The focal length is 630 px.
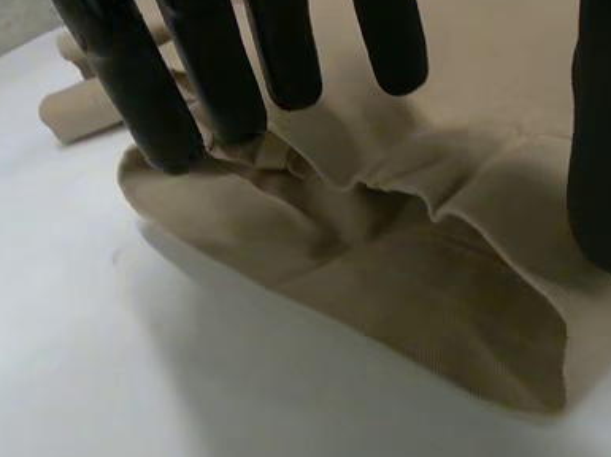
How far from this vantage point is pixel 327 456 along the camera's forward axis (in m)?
0.236

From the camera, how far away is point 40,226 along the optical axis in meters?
0.378

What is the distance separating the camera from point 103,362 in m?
0.296

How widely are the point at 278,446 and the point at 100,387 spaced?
91 mm

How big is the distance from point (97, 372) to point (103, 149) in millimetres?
185

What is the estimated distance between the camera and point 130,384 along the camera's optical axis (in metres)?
0.284

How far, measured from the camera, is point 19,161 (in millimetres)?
445

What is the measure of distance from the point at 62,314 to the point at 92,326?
21mm

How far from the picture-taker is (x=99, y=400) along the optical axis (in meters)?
0.282

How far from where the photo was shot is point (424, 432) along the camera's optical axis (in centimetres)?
23.2

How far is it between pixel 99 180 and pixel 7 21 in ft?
1.111

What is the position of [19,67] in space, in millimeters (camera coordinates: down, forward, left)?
(-149, 599, 263)

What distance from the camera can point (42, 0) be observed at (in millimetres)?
646

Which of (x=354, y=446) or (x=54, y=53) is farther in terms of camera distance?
(x=54, y=53)

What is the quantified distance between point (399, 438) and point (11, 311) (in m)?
0.212

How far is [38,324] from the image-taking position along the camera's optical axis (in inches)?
12.69

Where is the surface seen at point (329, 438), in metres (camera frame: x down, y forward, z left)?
(0.081, 0.240, -0.009)

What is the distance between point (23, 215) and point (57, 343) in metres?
0.113

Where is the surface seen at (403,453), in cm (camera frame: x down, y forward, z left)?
(8.3, 22.9, -3.6)
